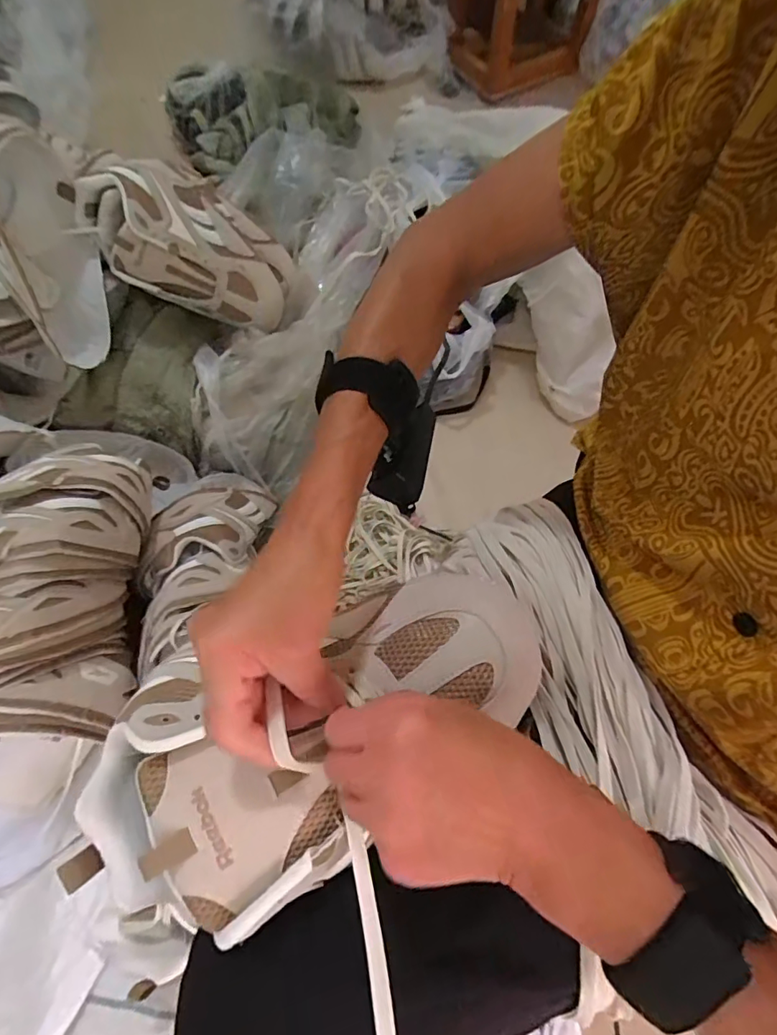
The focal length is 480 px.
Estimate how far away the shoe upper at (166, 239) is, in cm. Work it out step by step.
Edge pixels: (72, 186), (293, 275)
Physical span ≈ 34.1 cm
Span in pixels = √((293 − 72)² + (275 − 186)²) = 238 px
Distance = focal length × physical span / span in pixels = 480 × 34.1 / 238 = 68.8 cm
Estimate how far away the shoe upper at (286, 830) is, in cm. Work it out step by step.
Edge pixels: (110, 901), (522, 603)
Physical span ≈ 28.9 cm
Span in pixels = √((522 − 110)² + (901 − 603)²) = 508 px
Distance = focal length × physical span / span in pixels = 480 × 28.9 / 508 = 27.3 cm
